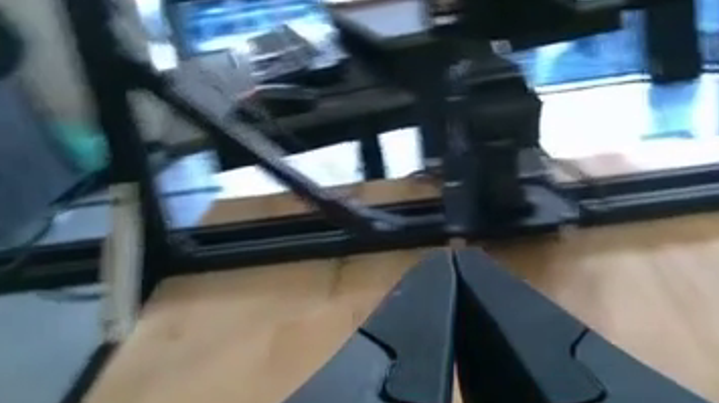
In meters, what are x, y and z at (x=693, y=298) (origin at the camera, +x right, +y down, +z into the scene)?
(0.267, 0.077, 0.512)

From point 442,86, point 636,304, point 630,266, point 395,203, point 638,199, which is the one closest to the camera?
point 636,304

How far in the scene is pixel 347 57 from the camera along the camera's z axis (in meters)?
1.074

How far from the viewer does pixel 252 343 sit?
0.567m

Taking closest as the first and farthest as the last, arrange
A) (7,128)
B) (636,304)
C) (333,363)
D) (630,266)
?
(333,363), (636,304), (630,266), (7,128)

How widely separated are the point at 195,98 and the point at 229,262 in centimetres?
17.1

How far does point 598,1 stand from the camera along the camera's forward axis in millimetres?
398

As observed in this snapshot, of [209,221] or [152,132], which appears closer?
[152,132]

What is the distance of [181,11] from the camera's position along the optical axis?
361.9 centimetres

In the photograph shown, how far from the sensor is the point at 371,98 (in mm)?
958

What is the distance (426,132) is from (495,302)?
90.8cm

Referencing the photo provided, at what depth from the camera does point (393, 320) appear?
77 mm

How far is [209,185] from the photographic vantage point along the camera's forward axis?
34.42 inches

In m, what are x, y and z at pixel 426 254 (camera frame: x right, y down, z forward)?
(0.067, 0.051, 0.649)

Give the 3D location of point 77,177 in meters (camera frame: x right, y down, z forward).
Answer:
(-1.416, -0.128, 3.380)

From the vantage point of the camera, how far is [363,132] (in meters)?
0.951

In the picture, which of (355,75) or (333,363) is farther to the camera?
(355,75)

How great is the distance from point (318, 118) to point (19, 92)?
2702 millimetres

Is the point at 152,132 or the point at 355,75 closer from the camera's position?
the point at 152,132

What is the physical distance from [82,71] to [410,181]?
1.232 feet

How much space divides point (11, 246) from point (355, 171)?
1.469 ft

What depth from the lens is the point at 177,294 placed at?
25.99 inches

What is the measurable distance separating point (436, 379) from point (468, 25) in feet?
1.175
